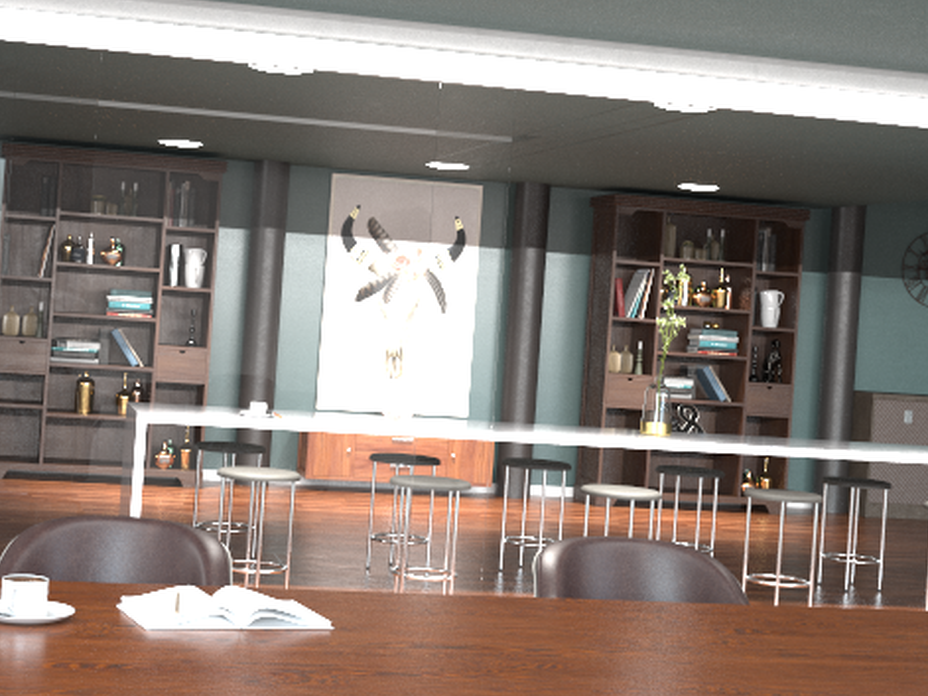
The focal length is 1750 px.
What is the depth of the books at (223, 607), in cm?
260.3
